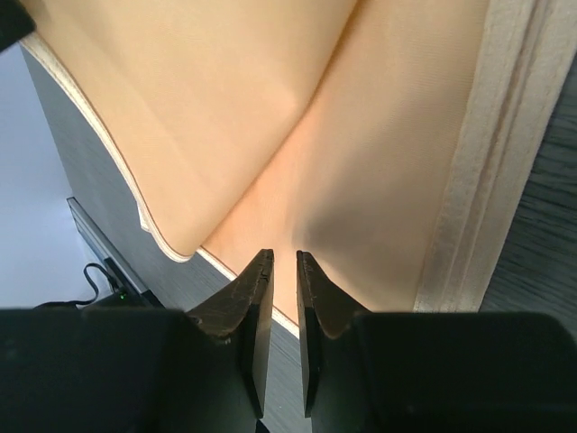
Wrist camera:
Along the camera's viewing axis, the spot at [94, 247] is 0.641 m out.
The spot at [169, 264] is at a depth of 0.338 m.
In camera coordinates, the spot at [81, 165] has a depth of 0.477 m.
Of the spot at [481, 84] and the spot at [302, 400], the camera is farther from the spot at [302, 400].
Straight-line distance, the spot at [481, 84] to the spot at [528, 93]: 0.010 m.
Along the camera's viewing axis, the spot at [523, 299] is 0.098 m out.
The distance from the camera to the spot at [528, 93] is 0.080 m.
